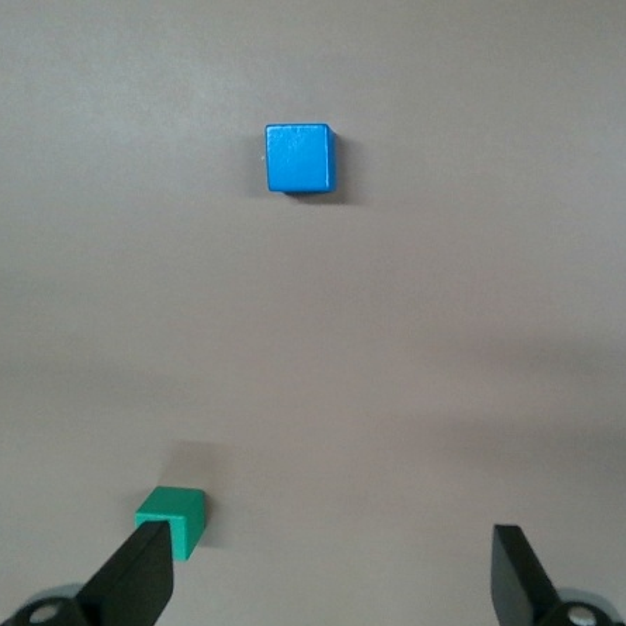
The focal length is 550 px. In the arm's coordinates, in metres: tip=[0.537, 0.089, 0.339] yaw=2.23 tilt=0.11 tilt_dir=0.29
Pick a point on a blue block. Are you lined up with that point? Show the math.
Blue block: at (300, 148)
Going straight down, the gripper lands at: (372, 323)
Gap right in the image ~ -0.052 m
Gap up in the image ~ 0.148 m
Image right, in the arm's axes = (cos(yaw), sin(yaw)) = (cos(2.23), sin(2.23)) = (-0.612, 0.790)
Image up, in the arm's axes = (-sin(yaw), cos(yaw)) = (-0.790, -0.612)
Move = gap right * image right + gap up * image up = -0.052 * (-0.612, 0.790) + 0.148 * (-0.790, -0.612) = (-0.085, -0.132) m
Goal = tip + move = (0.537, 0.089) + (-0.085, -0.132) = (0.452, -0.043) m
Distance to move = sqrt((-0.085)**2 + (-0.132)**2) = 0.157 m
Lined up (within 0.02 m)? 0.157 >= 0.02, so no
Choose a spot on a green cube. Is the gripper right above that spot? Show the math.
Green cube: at (175, 505)
Going straight down, the gripper lands at: (372, 323)
Gap right in the image ~ -0.193 m
Gap up in the image ~ -0.174 m
Image right, in the arm's axes = (cos(yaw), sin(yaw)) = (cos(2.23), sin(2.23)) = (-0.612, 0.790)
Image up, in the arm's axes = (-sin(yaw), cos(yaw)) = (-0.790, -0.612)
Move = gap right * image right + gap up * image up = -0.193 * (-0.612, 0.790) + (-0.174) * (-0.790, -0.612) = (0.256, -0.046) m
Goal = tip + move = (0.537, 0.089) + (0.256, -0.046) = (0.793, 0.043) m
Distance to move = sqrt(0.256**2 + (-0.046)**2) = 0.260 m
Lined up (within 0.02 m)? 0.260 >= 0.02, so no
